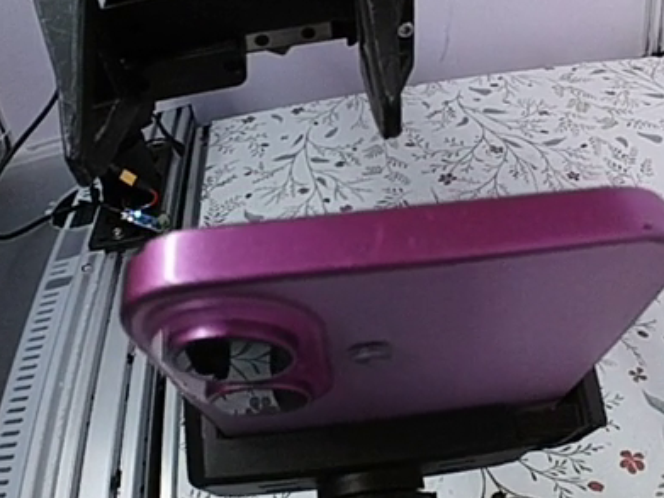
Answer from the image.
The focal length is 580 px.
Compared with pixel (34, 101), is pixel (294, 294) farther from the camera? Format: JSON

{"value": false}

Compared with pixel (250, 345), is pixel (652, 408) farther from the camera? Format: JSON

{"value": true}

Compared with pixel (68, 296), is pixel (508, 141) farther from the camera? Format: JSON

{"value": true}

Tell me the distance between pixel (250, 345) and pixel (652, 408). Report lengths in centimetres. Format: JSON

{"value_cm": 34.8}

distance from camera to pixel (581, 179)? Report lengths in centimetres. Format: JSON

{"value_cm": 52.6}

